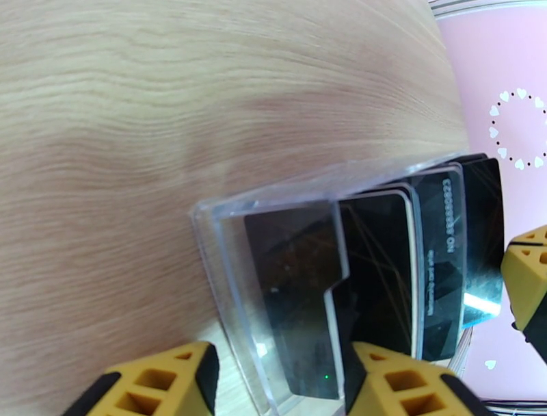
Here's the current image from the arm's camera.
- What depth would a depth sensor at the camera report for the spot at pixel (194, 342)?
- about 85 millimeters
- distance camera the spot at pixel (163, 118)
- about 85 millimeters
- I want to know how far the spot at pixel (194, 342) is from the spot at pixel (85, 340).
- about 37 millimeters
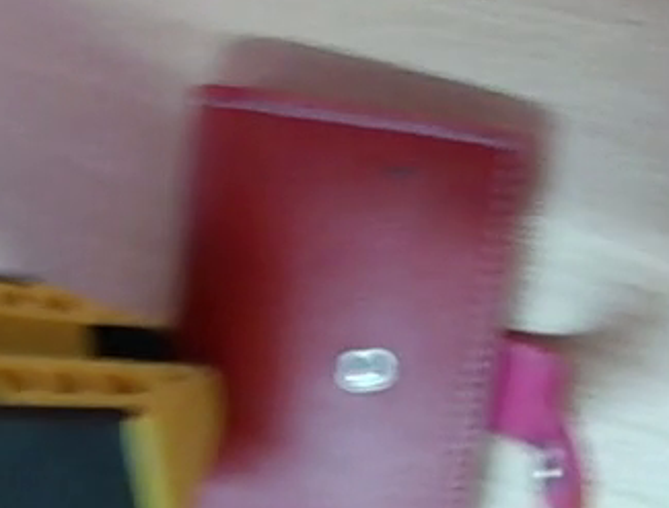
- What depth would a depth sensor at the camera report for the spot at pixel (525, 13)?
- about 165 millimeters
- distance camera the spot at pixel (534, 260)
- about 172 millimeters
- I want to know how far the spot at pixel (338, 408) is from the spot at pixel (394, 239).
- about 39 millimeters
